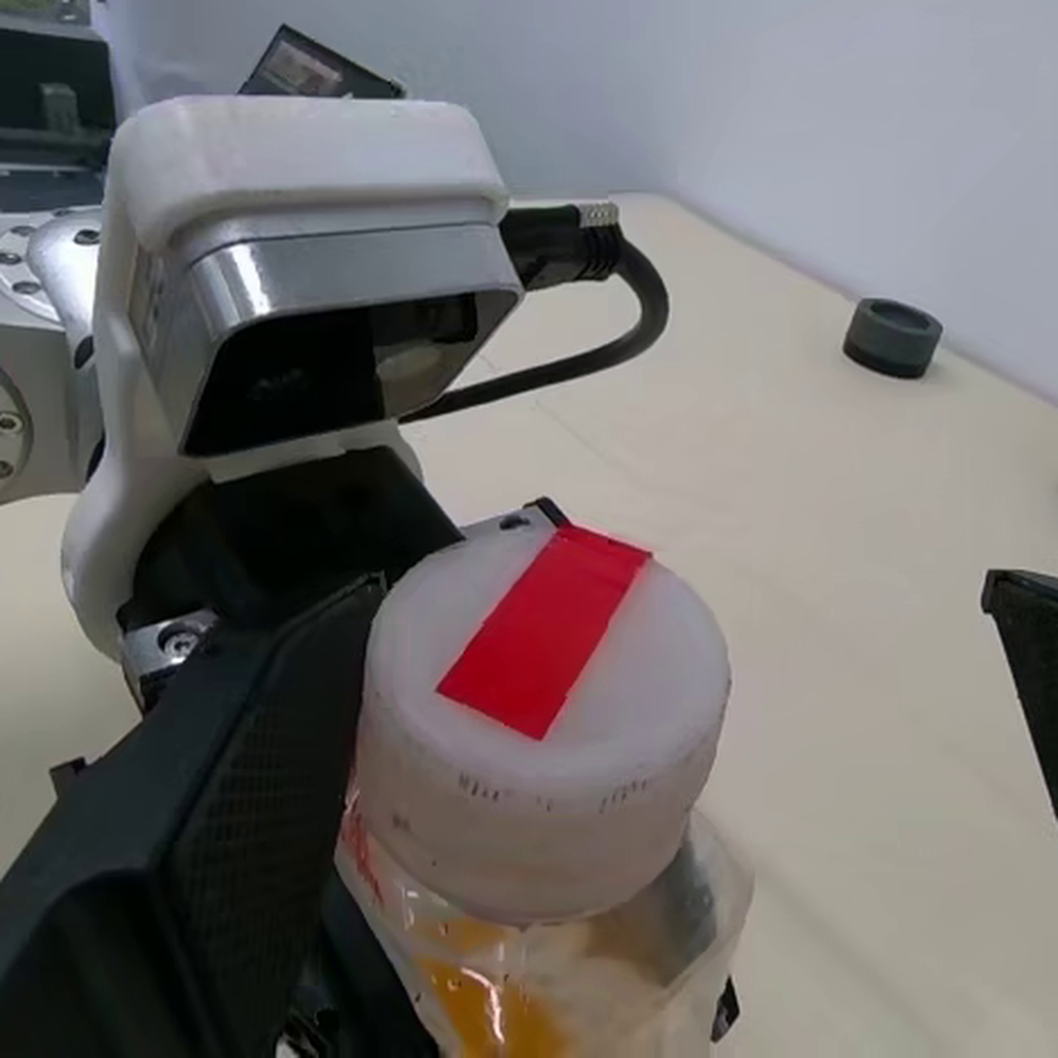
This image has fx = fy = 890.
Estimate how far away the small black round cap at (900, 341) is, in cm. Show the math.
True size ≈ 6.3 cm
Edge pixels: (853, 323), (933, 355)
Size in pixels = sqrt((933 - 853)^2 + (355 - 323)^2) = 86 px
Depth = focal length * true size / size in pixels = 890 * 6.3 / 86 = 65.2 cm
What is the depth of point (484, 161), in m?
0.12
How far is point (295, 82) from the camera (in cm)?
95.4
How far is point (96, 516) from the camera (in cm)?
14.1
